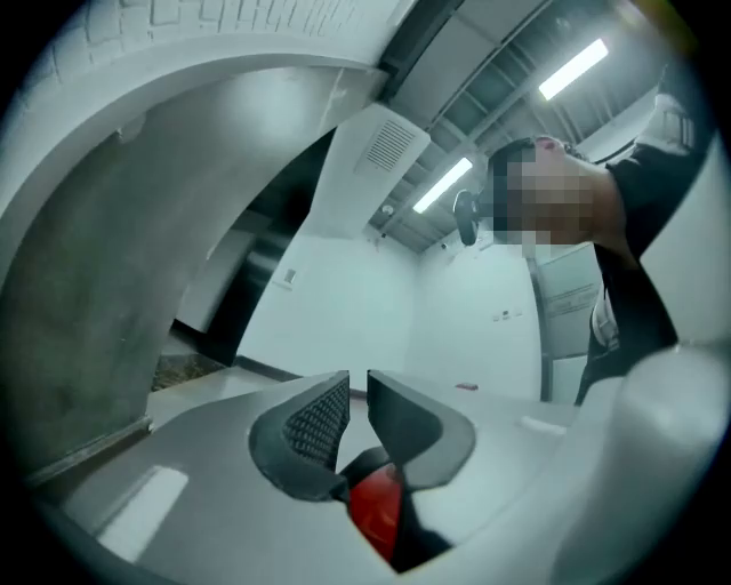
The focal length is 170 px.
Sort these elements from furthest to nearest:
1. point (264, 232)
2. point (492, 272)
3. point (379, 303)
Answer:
1. point (379, 303)
2. point (264, 232)
3. point (492, 272)

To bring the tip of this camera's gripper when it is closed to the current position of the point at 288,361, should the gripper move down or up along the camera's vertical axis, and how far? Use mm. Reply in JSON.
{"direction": "down", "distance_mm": 908}

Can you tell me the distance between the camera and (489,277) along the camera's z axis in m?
1.98

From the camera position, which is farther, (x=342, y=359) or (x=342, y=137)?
(x=342, y=359)

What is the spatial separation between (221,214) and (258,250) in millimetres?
2113

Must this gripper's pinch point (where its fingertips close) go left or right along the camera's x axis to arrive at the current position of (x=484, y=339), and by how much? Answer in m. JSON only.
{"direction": "right", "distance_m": 1.462}

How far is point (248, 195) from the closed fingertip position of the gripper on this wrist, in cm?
58.5

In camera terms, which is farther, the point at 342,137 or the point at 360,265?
the point at 360,265

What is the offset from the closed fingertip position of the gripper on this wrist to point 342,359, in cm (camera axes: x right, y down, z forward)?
(-26.9, 96.7, 229.2)

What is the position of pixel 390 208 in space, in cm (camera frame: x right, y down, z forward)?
(50.2, -135.7, 271.0)

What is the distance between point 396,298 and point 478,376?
1846 millimetres

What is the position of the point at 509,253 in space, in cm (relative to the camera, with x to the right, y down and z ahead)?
(192.7, -46.9, 178.5)

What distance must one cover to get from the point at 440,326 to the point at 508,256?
1377mm

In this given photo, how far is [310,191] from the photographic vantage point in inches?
103.26

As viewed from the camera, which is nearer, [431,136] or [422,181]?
[431,136]

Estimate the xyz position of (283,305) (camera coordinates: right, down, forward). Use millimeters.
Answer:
(-1065, 227, 2294)

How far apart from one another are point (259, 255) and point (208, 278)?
3.843 ft

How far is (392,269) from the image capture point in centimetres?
331.4

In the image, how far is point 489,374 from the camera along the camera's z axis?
1.51 meters

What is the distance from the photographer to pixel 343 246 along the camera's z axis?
3.01m

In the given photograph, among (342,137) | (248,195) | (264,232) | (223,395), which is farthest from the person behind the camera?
(264,232)

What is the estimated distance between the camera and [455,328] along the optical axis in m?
2.20

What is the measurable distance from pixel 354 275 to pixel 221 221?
2565 millimetres

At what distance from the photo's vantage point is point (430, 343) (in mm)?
2515

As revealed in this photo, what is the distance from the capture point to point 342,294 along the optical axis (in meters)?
2.72

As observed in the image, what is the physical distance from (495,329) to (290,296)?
2.67 metres

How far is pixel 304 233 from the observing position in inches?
108.38
